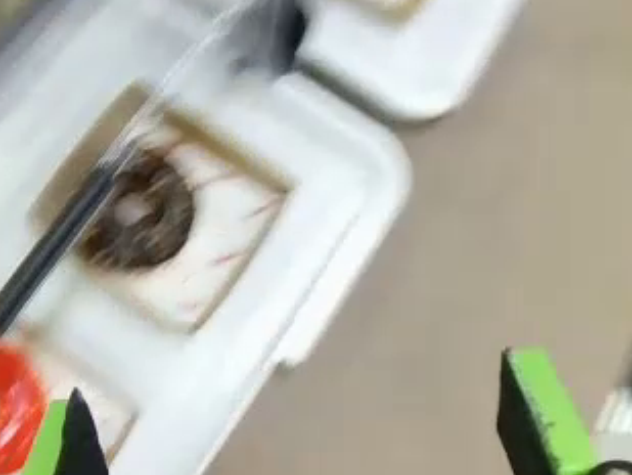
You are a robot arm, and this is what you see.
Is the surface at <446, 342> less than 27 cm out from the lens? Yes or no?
no
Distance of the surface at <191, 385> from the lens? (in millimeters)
It's roughly 497 mm from the lens.
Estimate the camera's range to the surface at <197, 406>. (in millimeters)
About 494 mm from the camera.
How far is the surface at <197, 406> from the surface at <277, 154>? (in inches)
7.6 in or so.
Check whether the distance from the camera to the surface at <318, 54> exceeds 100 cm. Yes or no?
no
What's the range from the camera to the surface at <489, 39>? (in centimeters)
The surface at <489, 39> sits about 59.4 cm away.
